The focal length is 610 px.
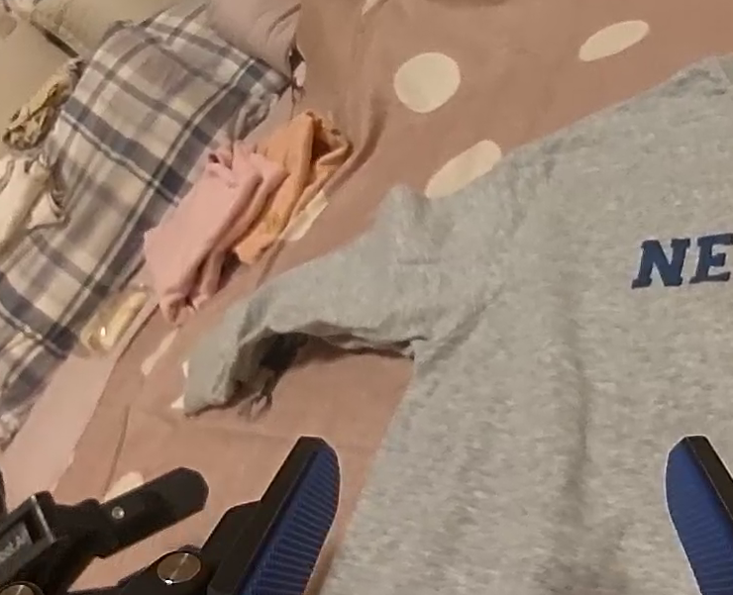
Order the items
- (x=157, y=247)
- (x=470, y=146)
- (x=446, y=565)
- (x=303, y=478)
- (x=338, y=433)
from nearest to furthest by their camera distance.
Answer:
(x=303, y=478) → (x=446, y=565) → (x=338, y=433) → (x=470, y=146) → (x=157, y=247)

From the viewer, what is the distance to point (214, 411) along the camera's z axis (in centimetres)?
44.6

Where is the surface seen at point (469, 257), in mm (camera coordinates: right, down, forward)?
(62, -24, 367)

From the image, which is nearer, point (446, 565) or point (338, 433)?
point (446, 565)

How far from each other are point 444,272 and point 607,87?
0.666ft

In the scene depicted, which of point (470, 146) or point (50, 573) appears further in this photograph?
point (470, 146)

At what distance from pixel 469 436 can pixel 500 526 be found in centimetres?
5.3

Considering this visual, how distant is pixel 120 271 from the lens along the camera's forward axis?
32.77 inches

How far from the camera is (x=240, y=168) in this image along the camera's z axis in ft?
2.03

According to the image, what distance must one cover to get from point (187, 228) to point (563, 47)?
1.389ft

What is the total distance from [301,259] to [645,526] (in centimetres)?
38.6

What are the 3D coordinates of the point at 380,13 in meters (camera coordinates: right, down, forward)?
(0.004, -0.321, 0.643)

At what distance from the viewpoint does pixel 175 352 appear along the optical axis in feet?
1.80

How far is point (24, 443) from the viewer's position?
72.0cm

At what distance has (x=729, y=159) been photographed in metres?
0.28

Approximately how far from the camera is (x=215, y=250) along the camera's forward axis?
0.59 m

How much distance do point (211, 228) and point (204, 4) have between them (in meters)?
0.70

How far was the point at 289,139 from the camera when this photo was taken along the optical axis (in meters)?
0.60

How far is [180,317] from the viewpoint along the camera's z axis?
0.59 m

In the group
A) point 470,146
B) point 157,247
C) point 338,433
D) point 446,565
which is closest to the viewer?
point 446,565

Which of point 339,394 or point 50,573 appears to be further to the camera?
point 339,394

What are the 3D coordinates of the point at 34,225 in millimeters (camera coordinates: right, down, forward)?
(-495, -100, 798)

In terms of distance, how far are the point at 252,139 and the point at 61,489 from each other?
0.61m
